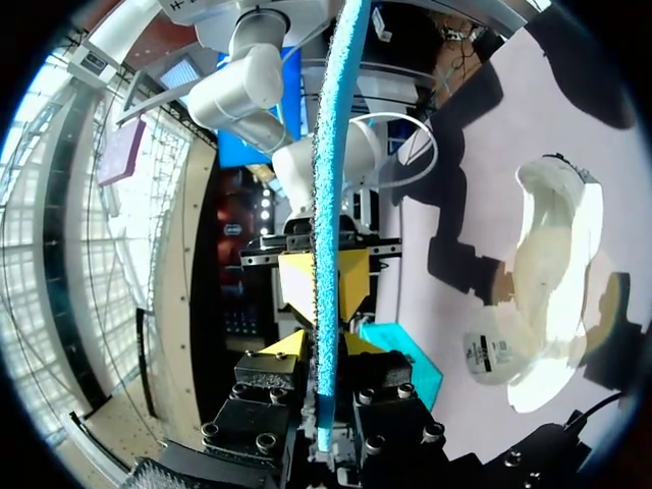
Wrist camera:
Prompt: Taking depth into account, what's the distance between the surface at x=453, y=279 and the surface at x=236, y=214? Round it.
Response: The Euclidean distance from the surface at x=453, y=279 to the surface at x=236, y=214 measures 545 centimetres.

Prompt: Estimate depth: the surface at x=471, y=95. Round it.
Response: Relative to the camera, the surface at x=471, y=95 sits at a depth of 26 centimetres.

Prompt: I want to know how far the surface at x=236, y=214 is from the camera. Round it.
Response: From where the picture was taken, the surface at x=236, y=214 is about 514 centimetres away.

